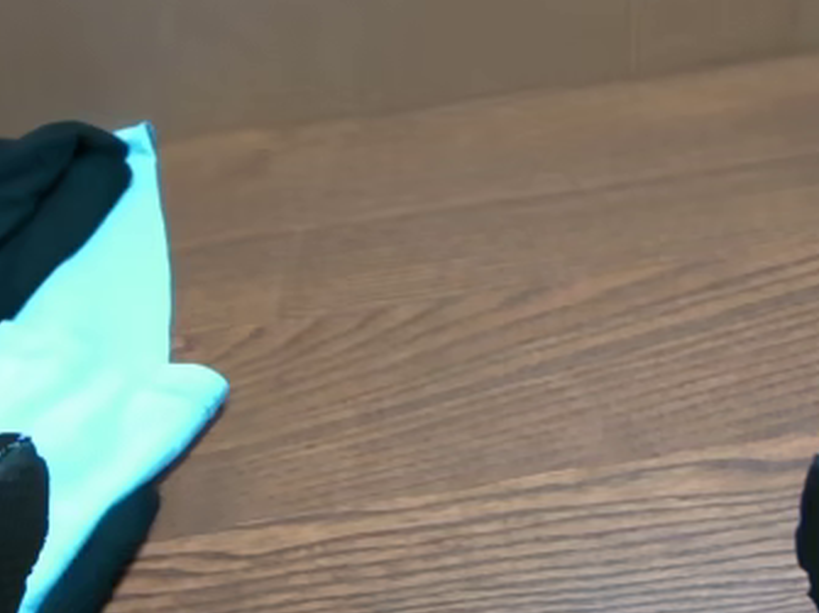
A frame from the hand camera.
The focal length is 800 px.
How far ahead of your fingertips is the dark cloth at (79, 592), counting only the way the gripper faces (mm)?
Approximately 111 millimetres
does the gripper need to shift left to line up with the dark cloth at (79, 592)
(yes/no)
Yes
